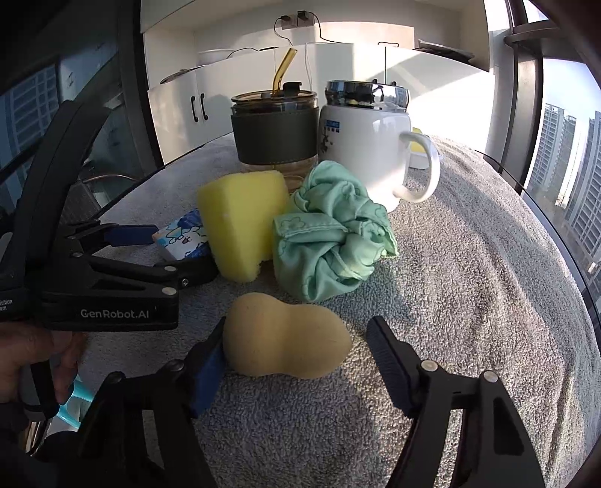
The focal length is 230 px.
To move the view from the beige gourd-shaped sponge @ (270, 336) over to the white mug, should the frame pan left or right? right
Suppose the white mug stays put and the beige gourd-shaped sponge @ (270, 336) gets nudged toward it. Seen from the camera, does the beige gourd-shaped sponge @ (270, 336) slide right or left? right
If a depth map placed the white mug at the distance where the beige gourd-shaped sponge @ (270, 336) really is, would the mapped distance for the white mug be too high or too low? too low
